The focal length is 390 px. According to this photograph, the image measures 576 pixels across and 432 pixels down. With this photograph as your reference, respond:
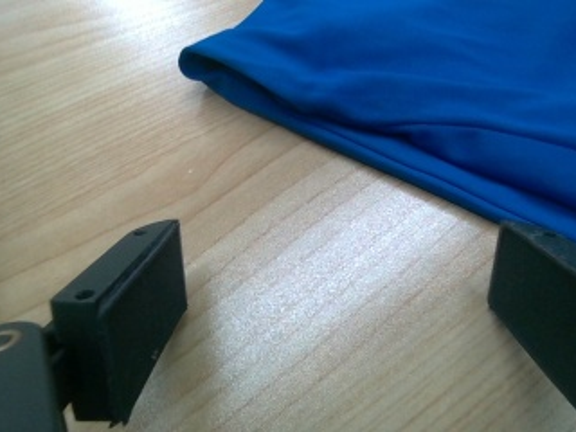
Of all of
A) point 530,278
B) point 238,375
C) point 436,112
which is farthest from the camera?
point 436,112

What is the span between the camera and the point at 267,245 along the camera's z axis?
11.2 centimetres

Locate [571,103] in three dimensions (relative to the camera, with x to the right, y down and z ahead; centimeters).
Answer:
(9.4, -3.7, 12.5)

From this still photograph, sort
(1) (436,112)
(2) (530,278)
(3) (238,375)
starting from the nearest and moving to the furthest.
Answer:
(2) (530,278) → (3) (238,375) → (1) (436,112)

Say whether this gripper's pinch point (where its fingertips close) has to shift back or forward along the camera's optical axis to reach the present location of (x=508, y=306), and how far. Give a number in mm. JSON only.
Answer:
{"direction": "back", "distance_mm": 26}

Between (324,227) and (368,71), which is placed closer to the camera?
(324,227)

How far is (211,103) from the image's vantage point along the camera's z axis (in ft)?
0.460

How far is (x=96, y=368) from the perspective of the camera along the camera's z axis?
63mm

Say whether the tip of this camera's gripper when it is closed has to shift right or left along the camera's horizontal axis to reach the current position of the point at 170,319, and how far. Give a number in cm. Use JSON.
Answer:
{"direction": "left", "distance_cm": 4.0}

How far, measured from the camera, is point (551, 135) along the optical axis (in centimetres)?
11.7

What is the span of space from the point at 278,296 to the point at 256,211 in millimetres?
27

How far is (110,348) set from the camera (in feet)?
0.206

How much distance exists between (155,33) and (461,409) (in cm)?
17.0

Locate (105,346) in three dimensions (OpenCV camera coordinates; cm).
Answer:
(-2.9, 2.1, 6.2)

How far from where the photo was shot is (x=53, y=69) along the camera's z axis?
0.507 feet

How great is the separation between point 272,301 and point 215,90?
0.267 feet

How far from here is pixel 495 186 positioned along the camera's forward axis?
11.6 centimetres

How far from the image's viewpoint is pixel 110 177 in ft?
0.416

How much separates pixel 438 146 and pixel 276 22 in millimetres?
73

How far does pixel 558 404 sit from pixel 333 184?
0.261 feet

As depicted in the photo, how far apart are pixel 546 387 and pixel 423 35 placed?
119mm

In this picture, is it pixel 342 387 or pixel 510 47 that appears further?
pixel 510 47

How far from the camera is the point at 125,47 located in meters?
0.158

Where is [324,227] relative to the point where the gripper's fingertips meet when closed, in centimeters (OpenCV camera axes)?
(-0.4, -0.3, 0.1)

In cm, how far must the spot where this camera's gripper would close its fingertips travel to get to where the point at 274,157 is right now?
3.5

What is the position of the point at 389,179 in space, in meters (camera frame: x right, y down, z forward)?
(0.032, -0.011, 0.120)
